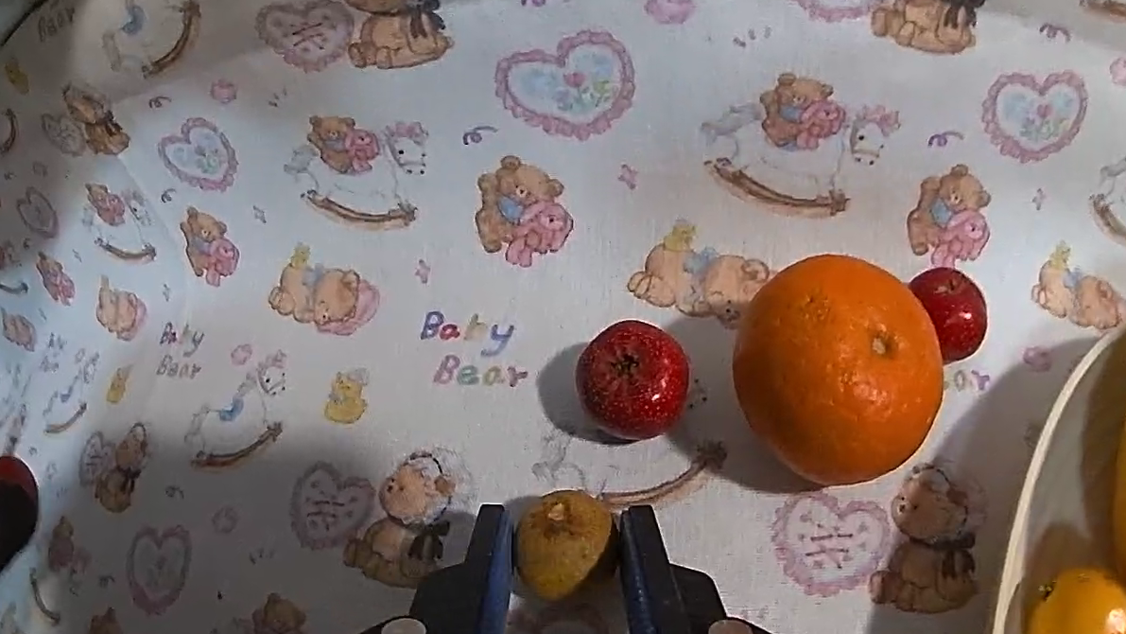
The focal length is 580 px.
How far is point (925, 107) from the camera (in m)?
0.118
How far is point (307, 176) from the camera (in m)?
0.169
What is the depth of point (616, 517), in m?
0.134
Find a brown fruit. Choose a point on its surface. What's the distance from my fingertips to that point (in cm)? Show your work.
Where the fingertips would meet: at (570, 531), depth ≈ 12.9 cm
Brown fruit: at (563, 543), depth ≈ 11.3 cm
Forward = object depth - fingertip depth = 11.3 - 12.9 = -1.6 cm
Right of the fingertips ≈ -0.2 cm
Down from the fingertips ≈ -0.2 cm
Distance = √(forward² + right² + down²) = √((-1.6)² + (-0.2)² + (-0.2)²) = 1.6 cm
